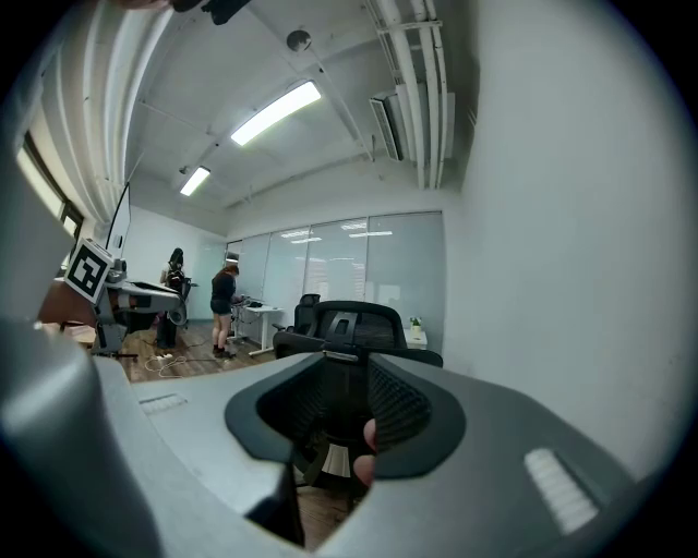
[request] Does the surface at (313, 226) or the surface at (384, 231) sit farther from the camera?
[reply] The surface at (313, 226)
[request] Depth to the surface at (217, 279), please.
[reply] 2.17 m
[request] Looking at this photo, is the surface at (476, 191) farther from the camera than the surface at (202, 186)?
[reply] Nope
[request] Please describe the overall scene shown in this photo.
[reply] The photo shows a fisheye view of an office-like room with white walls, exposed ceiling pipes and a wood-look floor. Two people stand in the background near desks and equipment, while a dark office chair stands in front of a glass partition. Part of a grey gripper fills the foreground.
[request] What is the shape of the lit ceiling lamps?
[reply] Long, narrow rectangles.
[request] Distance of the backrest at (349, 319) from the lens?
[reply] 0.40 m
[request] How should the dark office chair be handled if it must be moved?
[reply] Grasp it firmly by the frame of its backrest and move it slowly, keeping clear of nearby furniture.
